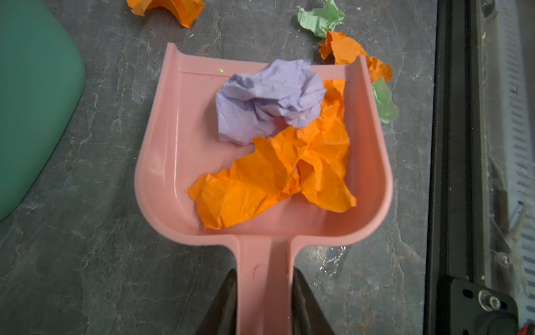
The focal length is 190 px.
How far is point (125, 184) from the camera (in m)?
0.161
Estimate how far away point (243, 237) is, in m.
0.086
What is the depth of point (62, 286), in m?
0.139
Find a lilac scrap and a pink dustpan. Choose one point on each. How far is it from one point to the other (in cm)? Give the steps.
Lilac scrap: pixel (285, 91), depth ≈ 11.8 cm
Pink dustpan: pixel (182, 149), depth ≈ 12.9 cm
Gap in the image plane ≈ 7.7 cm
Depth gap = 12.9 − 11.8 = 1.1 cm
Total distance = √(gap in the image plane² + depth gap²) = √(7.7² + 1.1²) = 7.8 cm
